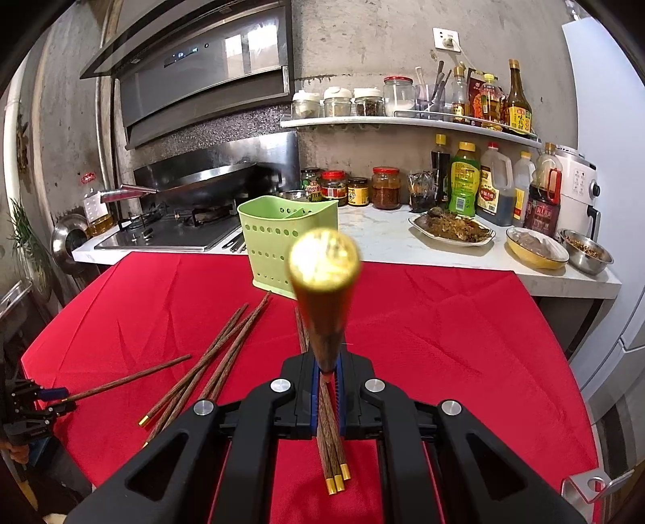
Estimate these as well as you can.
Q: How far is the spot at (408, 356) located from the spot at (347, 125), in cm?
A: approximately 73.5 cm
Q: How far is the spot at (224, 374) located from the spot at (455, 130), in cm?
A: approximately 85.5 cm
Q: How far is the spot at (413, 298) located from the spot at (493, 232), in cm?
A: approximately 34.8 cm
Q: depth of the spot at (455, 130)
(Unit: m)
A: approximately 0.609 m
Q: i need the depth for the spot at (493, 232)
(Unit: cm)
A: approximately 50.6 cm
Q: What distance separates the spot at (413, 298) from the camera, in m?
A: approximately 0.360 m
